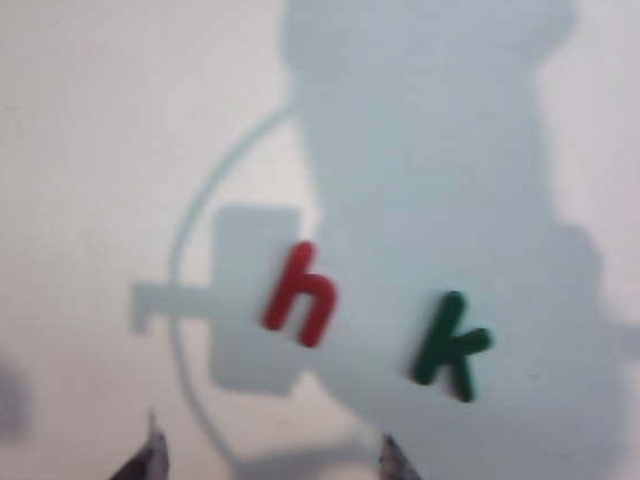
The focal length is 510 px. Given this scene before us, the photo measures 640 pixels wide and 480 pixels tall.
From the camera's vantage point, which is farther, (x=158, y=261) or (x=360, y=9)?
(x=158, y=261)

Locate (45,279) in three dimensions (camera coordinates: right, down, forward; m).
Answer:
(-0.101, 0.015, 0.191)

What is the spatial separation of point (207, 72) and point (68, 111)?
2.06 inches

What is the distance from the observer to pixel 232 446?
187 millimetres

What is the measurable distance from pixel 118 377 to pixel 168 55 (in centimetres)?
11.6

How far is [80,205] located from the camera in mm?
184

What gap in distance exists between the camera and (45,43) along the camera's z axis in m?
0.178

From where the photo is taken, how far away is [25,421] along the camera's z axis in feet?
0.664

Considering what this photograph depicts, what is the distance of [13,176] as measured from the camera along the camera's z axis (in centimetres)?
18.7

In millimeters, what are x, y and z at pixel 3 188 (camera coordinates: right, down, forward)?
(-115, -19, 189)

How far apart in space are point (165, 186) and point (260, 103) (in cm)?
4.4

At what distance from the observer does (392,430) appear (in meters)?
0.175

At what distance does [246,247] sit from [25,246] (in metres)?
0.085

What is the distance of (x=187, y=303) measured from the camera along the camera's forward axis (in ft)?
0.597

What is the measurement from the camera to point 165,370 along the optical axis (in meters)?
0.188

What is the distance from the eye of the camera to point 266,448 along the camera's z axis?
0.185 meters

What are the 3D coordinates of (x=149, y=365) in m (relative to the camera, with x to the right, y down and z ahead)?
(-0.062, 0.046, 0.189)

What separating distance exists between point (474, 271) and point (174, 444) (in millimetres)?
126

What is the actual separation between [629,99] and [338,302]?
0.104 m

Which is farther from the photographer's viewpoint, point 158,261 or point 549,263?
point 158,261

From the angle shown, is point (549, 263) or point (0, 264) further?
point (0, 264)
